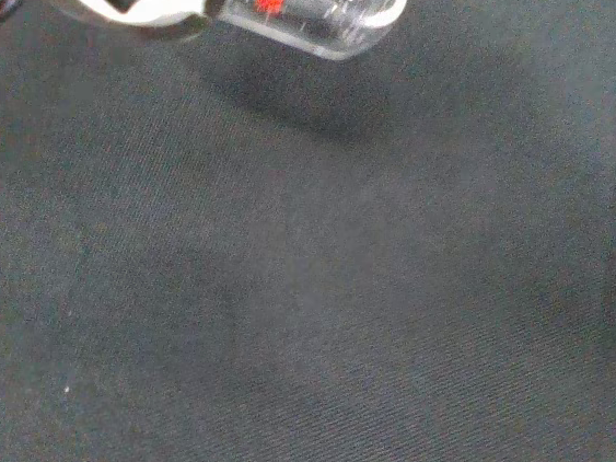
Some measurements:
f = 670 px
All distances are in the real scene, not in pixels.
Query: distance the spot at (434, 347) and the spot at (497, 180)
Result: 2 in
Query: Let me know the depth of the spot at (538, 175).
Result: 7 in
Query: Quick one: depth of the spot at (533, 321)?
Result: 6 in
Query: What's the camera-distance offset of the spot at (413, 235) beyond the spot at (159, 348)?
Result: 1 in
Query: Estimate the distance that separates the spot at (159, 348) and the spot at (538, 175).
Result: 4 in
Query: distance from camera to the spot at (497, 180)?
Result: 7 in
